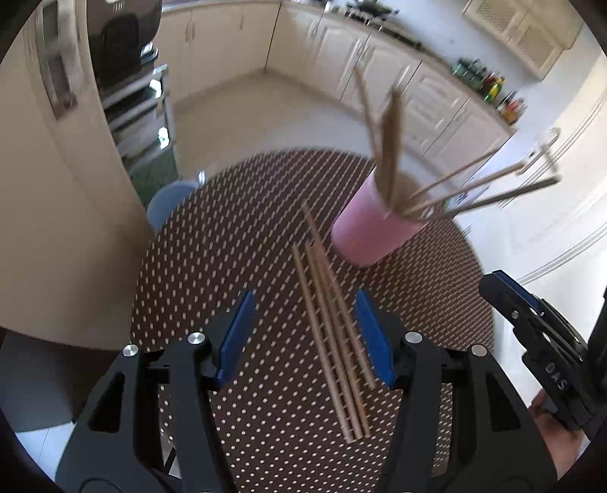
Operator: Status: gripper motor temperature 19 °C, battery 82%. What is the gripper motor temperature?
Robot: The gripper motor temperature is 19 °C.
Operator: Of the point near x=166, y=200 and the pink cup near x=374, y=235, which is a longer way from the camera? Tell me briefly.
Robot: Looks like the point near x=166, y=200.
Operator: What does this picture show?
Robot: It shows a gripper's view of a kitchen table with thin sticks lying next to a pink cup that holds more sticks and utensils.
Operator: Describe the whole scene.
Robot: A round table with a brown dotted surface stands in a kitchen, holding a pink cup full of long, thin sticks and utensils, with more sticks lying beside it. Pale cabinets and a countertop with bottles line the background. Black gripper fingers with blue pads reach in from the bottom of the view.
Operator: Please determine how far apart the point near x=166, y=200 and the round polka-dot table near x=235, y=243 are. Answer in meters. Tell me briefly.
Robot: Best guess: 0.672 meters.
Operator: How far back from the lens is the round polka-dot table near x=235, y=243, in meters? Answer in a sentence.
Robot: The depth is 0.258 meters.
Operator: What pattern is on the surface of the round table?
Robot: Small light polka dots
